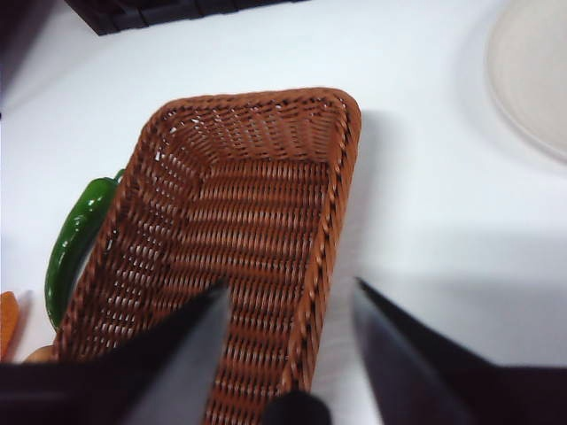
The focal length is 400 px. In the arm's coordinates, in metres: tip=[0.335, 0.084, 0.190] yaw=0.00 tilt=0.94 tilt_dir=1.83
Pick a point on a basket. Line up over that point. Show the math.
Basket: at (240, 222)
Where the gripper would land: (370, 366)
Gap right in the image ≈ -0.097 m
Gap up in the image ≈ 0.118 m
Image right, in the arm's axes = (cos(yaw), sin(yaw)) = (cos(0.00), sin(0.00)) = (1.000, 0.000)
Image up, in the arm's axes = (-sin(yaw), cos(yaw)) = (0.000, 1.000)
Move = gap right × image right + gap up × image up = -0.097 × (1.000, 0.000) + 0.118 × (0.000, 1.000) = (-0.097, 0.118) m
Target = tip + move = (0.335, 0.084) + (-0.097, 0.118) = (0.238, 0.202) m
Length of the move = √((-0.097)² + 0.118²) = 0.153 m
Lined up already (within 0.02 m)? 0.153 ≥ 0.02, so no
